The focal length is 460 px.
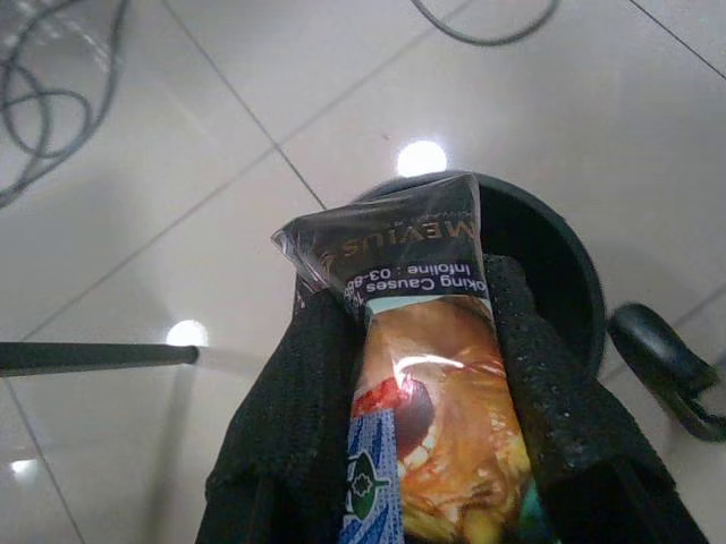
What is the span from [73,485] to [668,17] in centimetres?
107.0

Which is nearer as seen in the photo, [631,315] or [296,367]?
[296,367]

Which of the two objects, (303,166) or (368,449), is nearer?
(368,449)

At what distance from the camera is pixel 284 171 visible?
0.690 meters

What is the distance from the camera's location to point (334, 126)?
27.30 inches

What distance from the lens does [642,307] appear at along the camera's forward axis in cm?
56.2

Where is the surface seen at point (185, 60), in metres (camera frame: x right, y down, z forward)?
(-0.299, -0.353, 0.758)

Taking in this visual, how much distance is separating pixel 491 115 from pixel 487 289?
2.104 ft

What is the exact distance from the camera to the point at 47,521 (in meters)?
0.635

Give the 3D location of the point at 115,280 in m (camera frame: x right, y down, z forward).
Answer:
(-0.379, 0.011, 0.694)

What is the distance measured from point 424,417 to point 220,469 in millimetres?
28

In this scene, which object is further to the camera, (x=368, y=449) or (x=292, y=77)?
(x=292, y=77)

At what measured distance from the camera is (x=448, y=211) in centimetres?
8.9

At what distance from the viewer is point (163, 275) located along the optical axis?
683 millimetres

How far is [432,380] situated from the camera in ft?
0.221

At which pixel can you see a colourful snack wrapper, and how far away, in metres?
(422, 380), 0.068 metres

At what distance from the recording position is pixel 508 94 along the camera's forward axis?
2.164ft

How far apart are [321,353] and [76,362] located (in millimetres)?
447
